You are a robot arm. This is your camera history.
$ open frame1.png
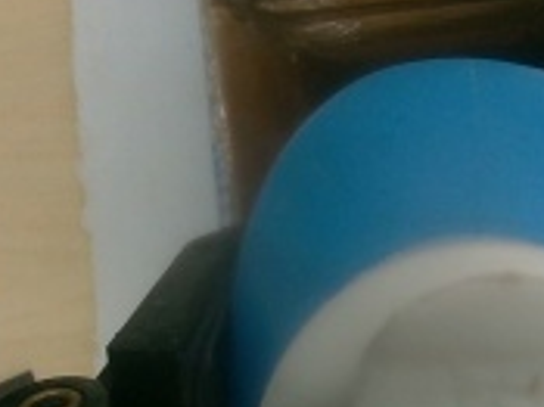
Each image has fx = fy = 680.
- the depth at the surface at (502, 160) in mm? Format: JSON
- {"result_mm": 76}
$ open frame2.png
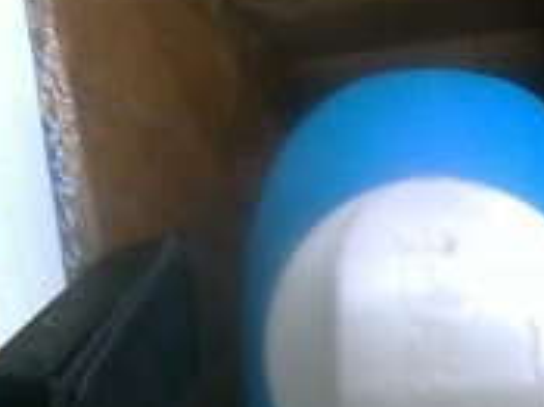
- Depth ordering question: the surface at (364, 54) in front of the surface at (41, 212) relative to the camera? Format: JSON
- {"result": true}
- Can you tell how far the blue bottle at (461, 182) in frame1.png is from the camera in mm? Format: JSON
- {"result_mm": 75}
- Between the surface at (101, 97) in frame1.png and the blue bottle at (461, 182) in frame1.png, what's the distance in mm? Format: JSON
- {"result_mm": 322}
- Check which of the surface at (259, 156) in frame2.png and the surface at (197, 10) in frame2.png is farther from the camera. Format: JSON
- {"result": "surface at (259, 156) in frame2.png"}
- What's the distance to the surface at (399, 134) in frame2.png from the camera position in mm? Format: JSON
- {"result_mm": 85}
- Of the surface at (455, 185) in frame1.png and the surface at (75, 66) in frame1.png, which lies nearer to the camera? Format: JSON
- {"result": "surface at (455, 185) in frame1.png"}
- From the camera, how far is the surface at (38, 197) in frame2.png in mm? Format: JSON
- {"result_mm": 290}
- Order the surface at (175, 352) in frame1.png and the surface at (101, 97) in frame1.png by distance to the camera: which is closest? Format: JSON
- {"result": "surface at (175, 352) in frame1.png"}
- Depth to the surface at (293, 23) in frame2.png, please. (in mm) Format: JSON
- {"result_mm": 195}
